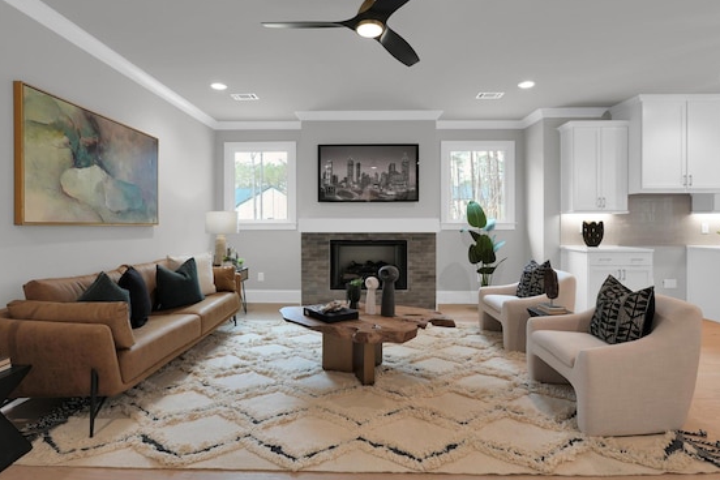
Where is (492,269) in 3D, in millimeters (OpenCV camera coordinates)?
(1829, 404, 5657)

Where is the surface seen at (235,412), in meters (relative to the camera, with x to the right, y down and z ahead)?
(-0.79, 1.10, 2.61)

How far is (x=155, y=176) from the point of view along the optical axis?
443cm

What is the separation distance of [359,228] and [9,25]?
4.04m

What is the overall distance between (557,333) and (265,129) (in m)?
5.00

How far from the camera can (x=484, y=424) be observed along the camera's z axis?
2.45 m

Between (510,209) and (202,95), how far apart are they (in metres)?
4.56

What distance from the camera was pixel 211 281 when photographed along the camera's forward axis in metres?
4.55

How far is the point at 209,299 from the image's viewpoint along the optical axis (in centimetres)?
419

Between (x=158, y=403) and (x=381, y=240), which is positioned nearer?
(x=158, y=403)

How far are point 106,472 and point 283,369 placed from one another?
149cm

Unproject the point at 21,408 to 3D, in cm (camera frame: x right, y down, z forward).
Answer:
(-219, 109, 266)

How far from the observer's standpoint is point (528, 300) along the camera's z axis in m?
3.86

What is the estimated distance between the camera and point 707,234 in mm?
5540

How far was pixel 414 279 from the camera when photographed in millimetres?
5731

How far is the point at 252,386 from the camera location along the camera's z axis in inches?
119

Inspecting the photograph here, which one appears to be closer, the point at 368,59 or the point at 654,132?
the point at 368,59

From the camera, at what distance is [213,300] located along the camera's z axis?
4.11m

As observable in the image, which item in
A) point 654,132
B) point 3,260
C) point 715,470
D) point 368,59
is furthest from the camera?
point 654,132

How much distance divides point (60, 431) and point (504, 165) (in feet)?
19.5

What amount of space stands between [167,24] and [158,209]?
204cm

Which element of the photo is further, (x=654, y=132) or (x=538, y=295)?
(x=654, y=132)

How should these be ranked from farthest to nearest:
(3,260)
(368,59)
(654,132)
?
(654,132) → (368,59) → (3,260)
